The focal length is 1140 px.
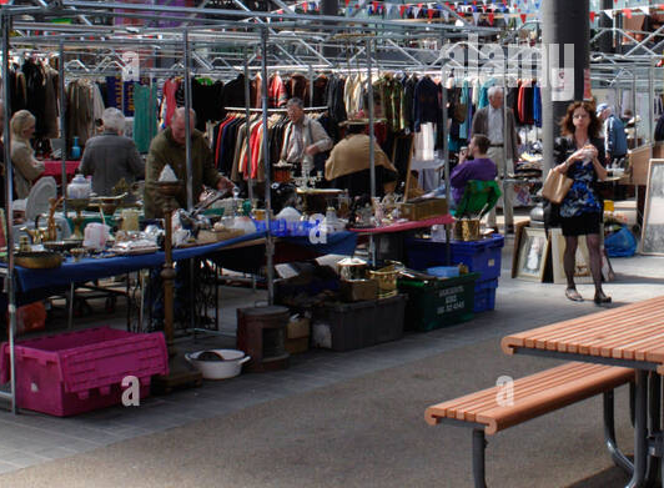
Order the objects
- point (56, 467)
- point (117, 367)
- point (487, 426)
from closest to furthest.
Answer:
point (487, 426), point (56, 467), point (117, 367)

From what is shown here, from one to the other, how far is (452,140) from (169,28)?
5388 mm

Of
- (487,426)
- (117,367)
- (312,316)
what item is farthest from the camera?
(312,316)

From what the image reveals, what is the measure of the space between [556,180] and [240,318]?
116 inches

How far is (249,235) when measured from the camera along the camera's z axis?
8593 mm

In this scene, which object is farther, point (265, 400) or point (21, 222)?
point (21, 222)

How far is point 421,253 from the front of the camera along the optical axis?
32.3ft

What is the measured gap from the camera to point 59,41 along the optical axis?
865 centimetres

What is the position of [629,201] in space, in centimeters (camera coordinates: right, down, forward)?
(426, -59, 1610)

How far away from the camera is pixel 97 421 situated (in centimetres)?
675

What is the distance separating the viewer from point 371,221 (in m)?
9.40

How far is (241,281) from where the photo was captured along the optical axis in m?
10.9

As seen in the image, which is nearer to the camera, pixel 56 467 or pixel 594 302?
pixel 56 467

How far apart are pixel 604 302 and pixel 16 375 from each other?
187 inches

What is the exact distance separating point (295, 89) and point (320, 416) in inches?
271

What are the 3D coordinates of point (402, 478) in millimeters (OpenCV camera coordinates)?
(332, 1064, 5367)

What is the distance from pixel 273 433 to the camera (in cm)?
626

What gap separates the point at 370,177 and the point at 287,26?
148 centimetres

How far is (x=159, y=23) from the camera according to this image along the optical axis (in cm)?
1014

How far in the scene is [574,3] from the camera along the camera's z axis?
992 cm

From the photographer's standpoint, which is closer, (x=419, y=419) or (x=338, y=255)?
(x=419, y=419)

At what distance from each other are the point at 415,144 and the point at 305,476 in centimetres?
686

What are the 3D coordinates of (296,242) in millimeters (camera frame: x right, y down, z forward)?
(-257, -17, 8889)
